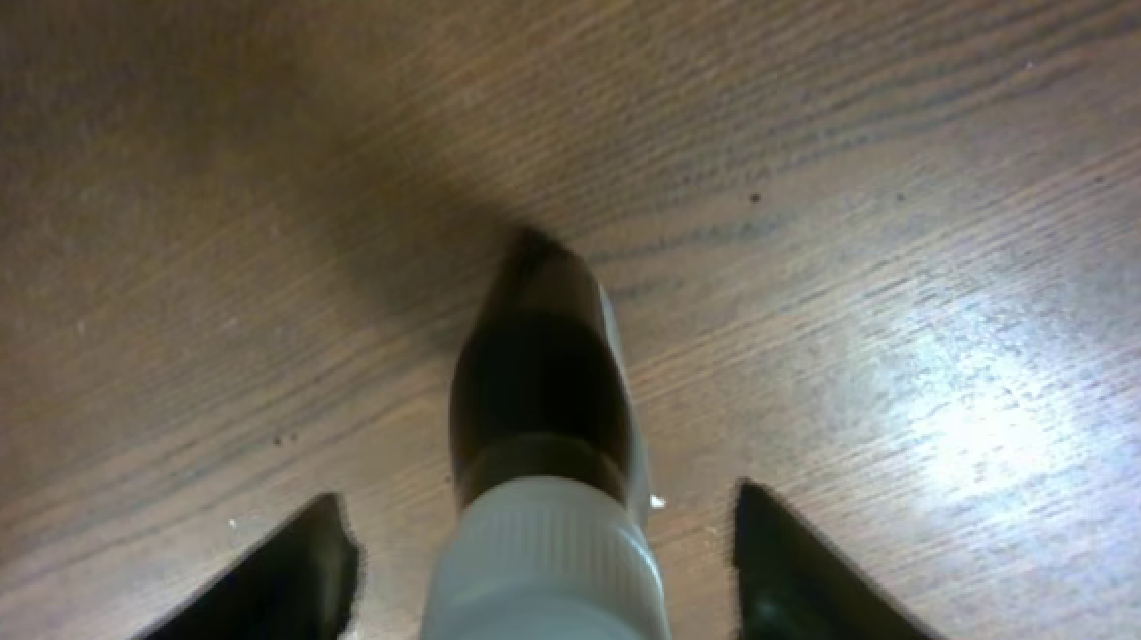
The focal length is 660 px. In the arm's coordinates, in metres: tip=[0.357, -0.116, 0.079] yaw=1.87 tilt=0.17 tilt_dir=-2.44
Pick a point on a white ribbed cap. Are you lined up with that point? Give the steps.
White ribbed cap: pixel (548, 580)
Spot straight below the gripper: (536, 330)
Error right in the picture ~ 0.005 m
Error up in the picture ~ 0.011 m (measured in the arm's xy plane; from this camera angle, the point appears below the landing spot)
Picture right, in the arm's axes = (cos(yaw), sin(yaw)) = (cos(1.87), sin(1.87)) = (-0.295, 0.956)
Picture up, in the arm's axes = (-sin(yaw), cos(yaw)) = (-0.956, -0.295)
Move = error right * picture right + error up * picture up = 0.005 * (-0.295, 0.956) + 0.011 * (-0.956, -0.295) = (-0.012, 0.002) m
New position = tip + move = (0.357, -0.116) + (-0.012, 0.002) = (0.345, -0.114) m
Distance to move = sqrt((-0.012)**2 + 0.002**2) = 0.012 m
Lined up (within 0.02 m)? 0.012 < 0.02, so yes
